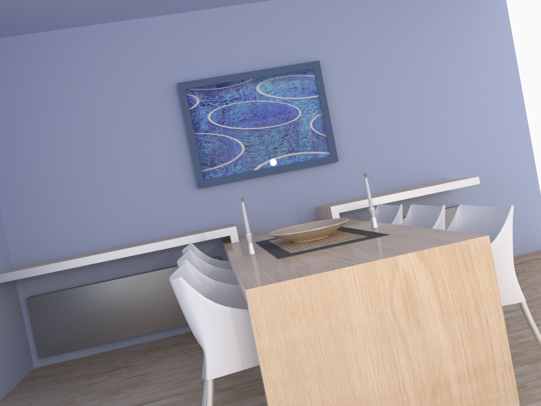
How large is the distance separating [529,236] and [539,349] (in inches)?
93.9

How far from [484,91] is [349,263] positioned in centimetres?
331

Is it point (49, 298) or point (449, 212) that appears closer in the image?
point (49, 298)

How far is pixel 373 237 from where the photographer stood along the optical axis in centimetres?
242

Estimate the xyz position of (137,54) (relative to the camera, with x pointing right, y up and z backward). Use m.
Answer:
(-1.13, 1.25, -3.96)

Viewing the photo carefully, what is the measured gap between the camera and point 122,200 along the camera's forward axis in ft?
13.0

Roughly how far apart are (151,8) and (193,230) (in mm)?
1858

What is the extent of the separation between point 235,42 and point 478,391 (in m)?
3.29

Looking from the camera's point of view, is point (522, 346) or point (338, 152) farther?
point (338, 152)

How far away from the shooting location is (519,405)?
6.26ft

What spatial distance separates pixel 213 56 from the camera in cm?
405

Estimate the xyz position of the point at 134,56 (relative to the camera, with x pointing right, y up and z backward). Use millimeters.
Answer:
(-1146, 1235, -3962)

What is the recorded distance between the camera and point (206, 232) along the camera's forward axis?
141 inches

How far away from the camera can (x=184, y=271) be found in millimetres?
2264

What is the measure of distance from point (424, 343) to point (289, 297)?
0.57 metres

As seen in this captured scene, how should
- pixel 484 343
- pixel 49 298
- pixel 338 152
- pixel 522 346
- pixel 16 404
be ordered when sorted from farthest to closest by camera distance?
pixel 338 152 > pixel 49 298 > pixel 16 404 > pixel 522 346 > pixel 484 343

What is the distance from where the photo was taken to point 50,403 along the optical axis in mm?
2988

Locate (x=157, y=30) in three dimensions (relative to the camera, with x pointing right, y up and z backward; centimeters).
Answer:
(-96, 146, -398)

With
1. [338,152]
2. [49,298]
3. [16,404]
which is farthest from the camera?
[338,152]

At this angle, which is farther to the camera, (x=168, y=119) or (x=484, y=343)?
(x=168, y=119)

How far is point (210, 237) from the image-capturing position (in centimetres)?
359

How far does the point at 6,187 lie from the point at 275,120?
228 cm

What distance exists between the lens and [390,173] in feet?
14.0
